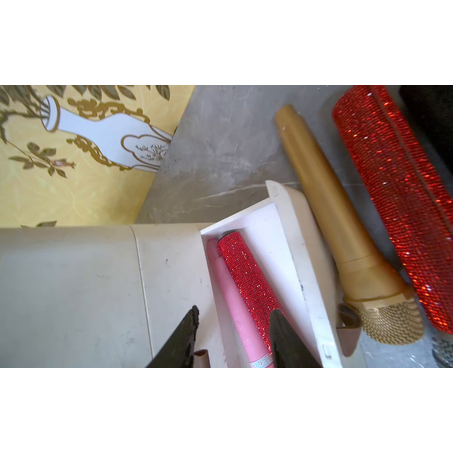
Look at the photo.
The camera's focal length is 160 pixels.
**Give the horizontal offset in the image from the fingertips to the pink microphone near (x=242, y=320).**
Right by 1.6 centimeters.

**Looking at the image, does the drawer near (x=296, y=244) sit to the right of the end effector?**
Yes.

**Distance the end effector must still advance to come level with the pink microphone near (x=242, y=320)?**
7.7 centimeters.

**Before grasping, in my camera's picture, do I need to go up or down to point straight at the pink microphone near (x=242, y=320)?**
Down.

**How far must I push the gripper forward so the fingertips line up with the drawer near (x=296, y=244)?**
5.5 centimeters.

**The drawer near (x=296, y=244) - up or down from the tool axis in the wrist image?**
Up.

